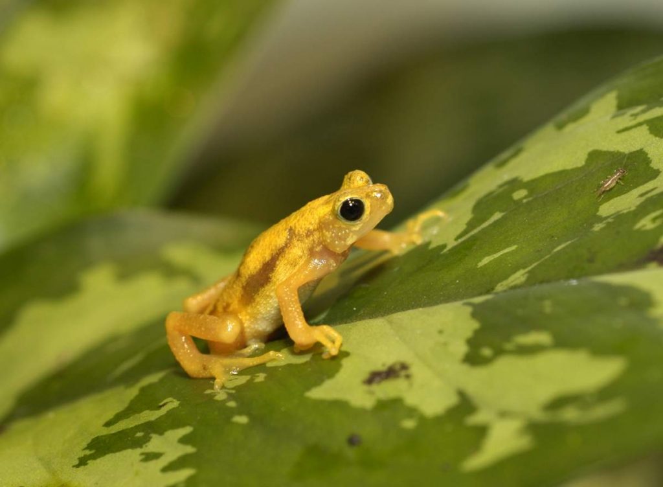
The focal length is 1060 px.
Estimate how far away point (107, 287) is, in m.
0.106
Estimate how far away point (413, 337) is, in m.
0.071
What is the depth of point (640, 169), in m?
0.073
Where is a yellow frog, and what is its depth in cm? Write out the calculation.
Position in the image: (285, 280)
Edge pixels: (182, 366), (390, 194)
Span in pixels = sqrt((390 - 182)^2 + (366 - 194)^2) = 270 px
Physical span ≈ 2.3 cm
Distance from the camera = focal length * physical span / span in pixels = 1060 * 2.3 / 270 = 9.0 cm
